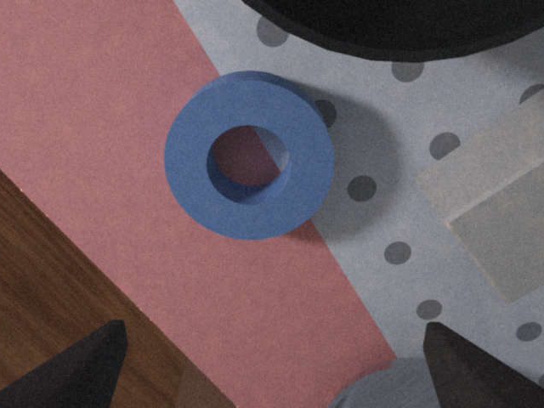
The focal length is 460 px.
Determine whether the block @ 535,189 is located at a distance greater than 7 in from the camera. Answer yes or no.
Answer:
no
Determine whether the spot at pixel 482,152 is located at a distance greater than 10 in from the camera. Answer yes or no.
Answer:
no
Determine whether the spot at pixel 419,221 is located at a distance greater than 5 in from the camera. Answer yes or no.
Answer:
yes
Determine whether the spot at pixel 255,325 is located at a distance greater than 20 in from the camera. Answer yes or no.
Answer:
no
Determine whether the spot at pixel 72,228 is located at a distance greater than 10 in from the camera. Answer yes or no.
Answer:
no
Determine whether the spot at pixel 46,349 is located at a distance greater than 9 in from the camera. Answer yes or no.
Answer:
yes
